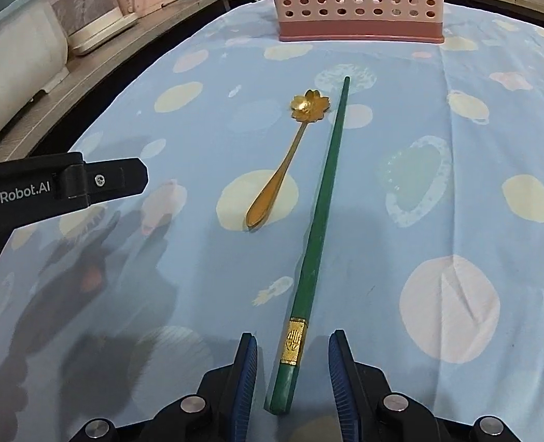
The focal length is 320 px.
### Tell me how far into the scene the surface at (417, 13) sits, measured from the camera. (in centimetres)
I'd say 26.0cm.

### Estimate depth: the surface at (248, 376). (in centimetres)
Depth: 9.8cm.

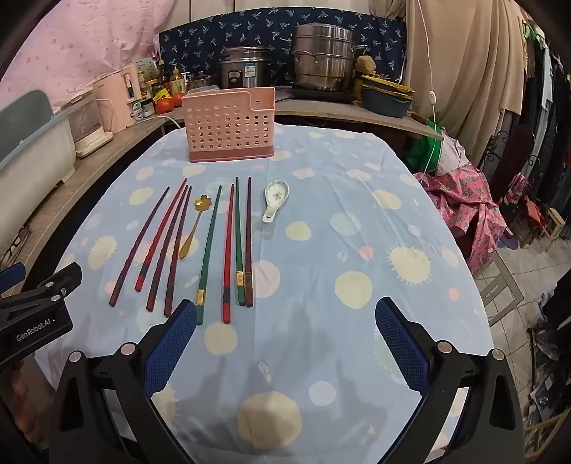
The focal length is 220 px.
### Tell me how far into the scene the surface at (325, 273) sits, measured from the camera. (in centimetres)
I'd say 24.9cm.

### Estimate depth: the surface at (189, 183). (in centimetres)
Depth: 36.8cm.

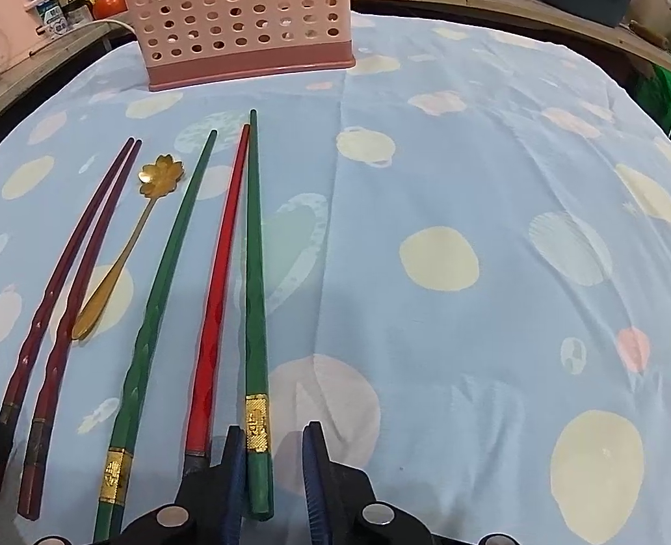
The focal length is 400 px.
### Tell me how far into the scene the surface at (243, 233) sits, measured from the camera. (in centimetres)
I'd say 17.9cm.

### Estimate depth: the surface at (303, 317). (in centimetres)
Depth: 14.8cm.

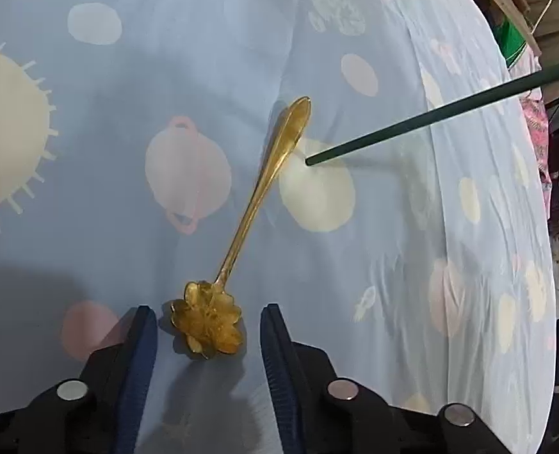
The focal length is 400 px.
### Tell me how far into the scene the surface at (61, 244) sits, measured from the camera. (in centimetres)
I'd say 10.6cm.

### Estimate depth: the surface at (335, 164). (in centimetres)
Depth: 18.7cm.

